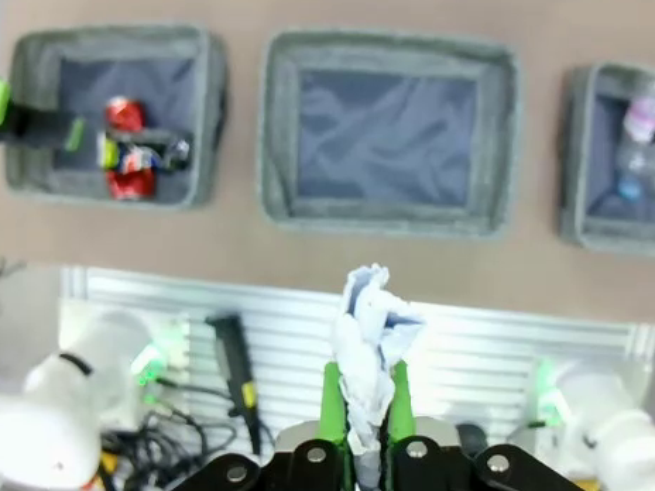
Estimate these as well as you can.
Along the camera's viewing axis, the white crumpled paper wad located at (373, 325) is 5 in out.
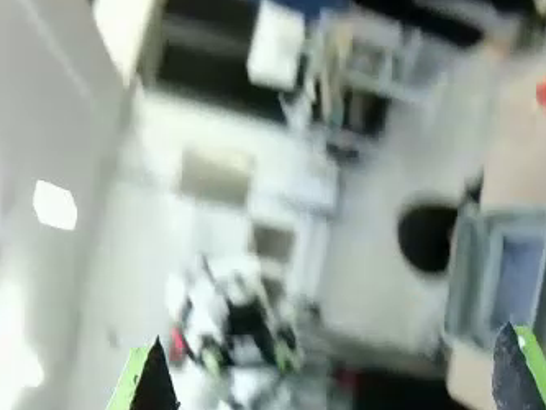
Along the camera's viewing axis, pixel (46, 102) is 149 in out.
